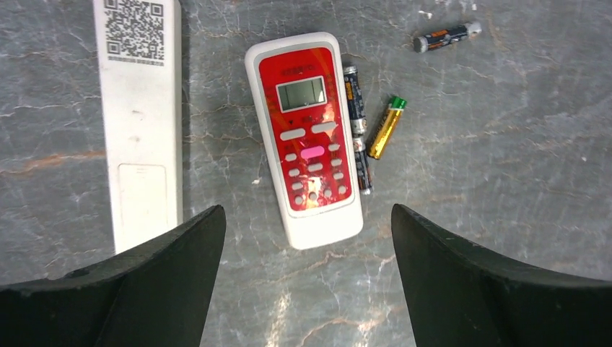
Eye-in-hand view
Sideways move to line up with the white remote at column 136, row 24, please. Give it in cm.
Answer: 8.0 cm to the left
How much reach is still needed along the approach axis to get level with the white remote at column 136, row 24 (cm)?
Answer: Approximately 6.8 cm
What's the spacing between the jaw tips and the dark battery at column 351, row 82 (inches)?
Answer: Approximately 3.4 in
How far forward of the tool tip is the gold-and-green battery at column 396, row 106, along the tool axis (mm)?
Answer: Approximately 80 mm
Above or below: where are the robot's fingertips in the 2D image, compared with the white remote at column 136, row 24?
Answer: Below
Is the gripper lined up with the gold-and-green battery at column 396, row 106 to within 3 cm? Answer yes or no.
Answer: No
